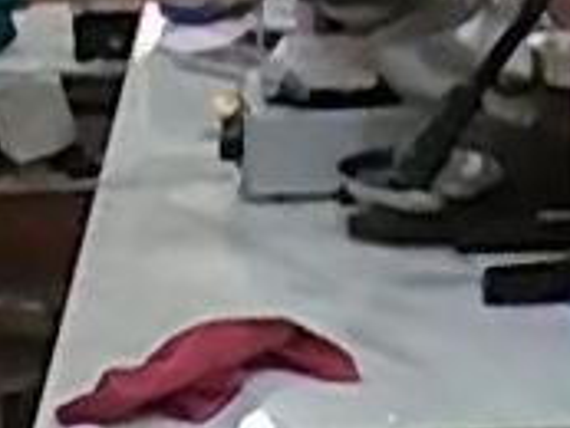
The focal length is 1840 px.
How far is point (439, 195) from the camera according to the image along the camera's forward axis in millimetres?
2054

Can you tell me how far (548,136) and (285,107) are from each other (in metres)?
0.480

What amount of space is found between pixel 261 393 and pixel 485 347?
0.331m

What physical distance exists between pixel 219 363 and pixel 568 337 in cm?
44.8

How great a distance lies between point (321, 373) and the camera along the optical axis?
157.4 centimetres

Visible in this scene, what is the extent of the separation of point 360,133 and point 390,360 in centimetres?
65.2

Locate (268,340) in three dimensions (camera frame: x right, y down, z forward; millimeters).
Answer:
(-14, 109, 1581)

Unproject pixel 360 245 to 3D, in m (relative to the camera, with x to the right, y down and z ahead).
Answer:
(0.087, 0.036, 2.121)

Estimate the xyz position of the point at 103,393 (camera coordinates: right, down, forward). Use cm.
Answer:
(-14.5, 14.4, 147.1)

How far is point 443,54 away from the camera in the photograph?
2142 millimetres

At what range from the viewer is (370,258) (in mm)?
2105

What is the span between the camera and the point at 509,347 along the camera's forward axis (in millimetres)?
1792

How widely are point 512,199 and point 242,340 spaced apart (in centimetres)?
56.0

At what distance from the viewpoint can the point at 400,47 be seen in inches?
87.16

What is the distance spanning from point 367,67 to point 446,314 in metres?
0.658

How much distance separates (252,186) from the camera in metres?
2.333

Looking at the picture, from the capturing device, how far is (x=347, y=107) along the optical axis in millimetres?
2382

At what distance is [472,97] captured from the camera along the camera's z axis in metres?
2.007
